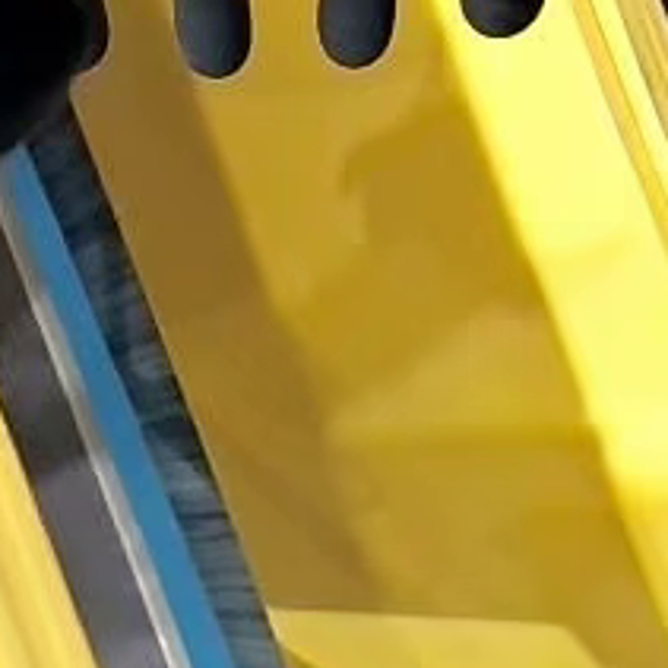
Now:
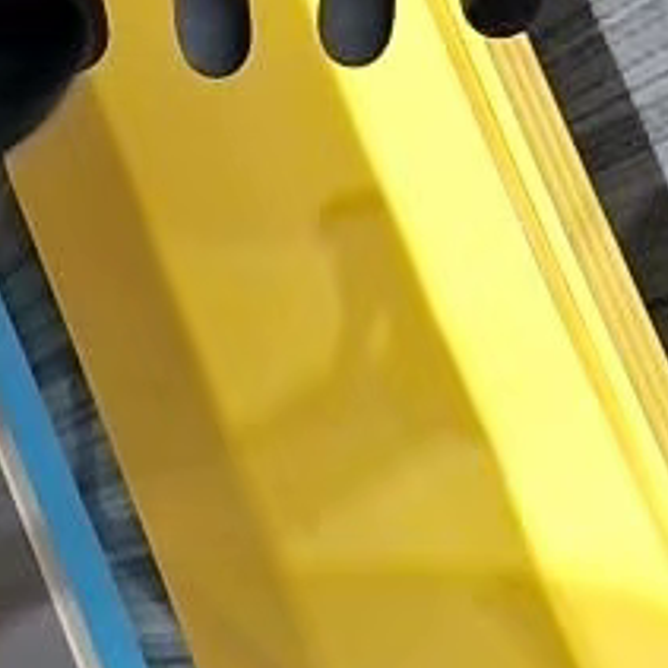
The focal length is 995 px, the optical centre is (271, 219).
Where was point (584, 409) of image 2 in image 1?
[638, 221]
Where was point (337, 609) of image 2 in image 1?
[369, 442]
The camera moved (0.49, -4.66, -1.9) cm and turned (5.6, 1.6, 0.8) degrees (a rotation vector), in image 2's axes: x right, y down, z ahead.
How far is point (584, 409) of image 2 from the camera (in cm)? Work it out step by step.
Match in image 1: (638, 221)
Lens distortion: small
With the camera's turn undone = (638, 221) rotated by (-5.6, -1.6, -0.8) degrees = (609, 313)
Shift in y = 313 - 409 = -96 px
Pixels from centre = 313 - 219 = 94 px
Depth = (focal length * move down - pixels from centre * move ahead) / shift = (995 * (-4.66) - 94 * (-1.9)) / (-96) = (-4636.7 - (-178.6)) / (-96) = -4458.1 / (-96) = 46.4 cm
